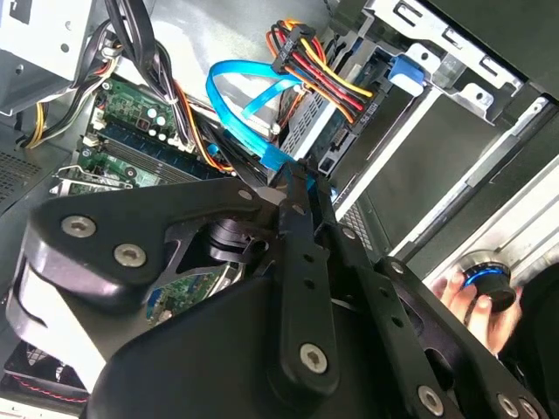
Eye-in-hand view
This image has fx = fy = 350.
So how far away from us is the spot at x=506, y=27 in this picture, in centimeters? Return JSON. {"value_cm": 13.7}
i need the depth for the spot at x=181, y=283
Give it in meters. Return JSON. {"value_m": 0.428}
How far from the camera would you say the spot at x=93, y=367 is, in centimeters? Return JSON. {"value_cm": 6.0}
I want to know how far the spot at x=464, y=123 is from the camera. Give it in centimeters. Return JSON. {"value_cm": 22.3}
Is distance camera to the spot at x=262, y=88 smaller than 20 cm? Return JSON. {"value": false}
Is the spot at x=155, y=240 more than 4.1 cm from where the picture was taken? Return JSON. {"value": true}
